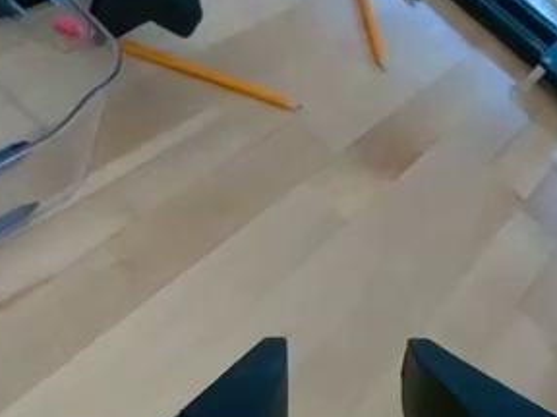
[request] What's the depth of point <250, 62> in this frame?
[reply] Approximately 548 millimeters.
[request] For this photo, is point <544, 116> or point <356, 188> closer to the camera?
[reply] Point <356, 188>.
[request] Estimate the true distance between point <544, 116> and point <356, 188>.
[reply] Approximately 278 millimeters.
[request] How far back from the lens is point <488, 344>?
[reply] Approximately 458 millimeters.
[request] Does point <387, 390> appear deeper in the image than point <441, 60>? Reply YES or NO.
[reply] NO.
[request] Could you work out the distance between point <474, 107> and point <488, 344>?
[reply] Approximately 266 millimeters.
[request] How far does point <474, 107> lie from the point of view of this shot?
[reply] Approximately 627 millimeters.
